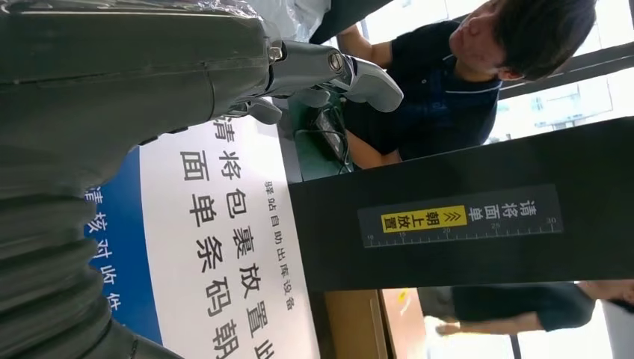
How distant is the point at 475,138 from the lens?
2.684 ft

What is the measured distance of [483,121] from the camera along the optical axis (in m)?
0.815
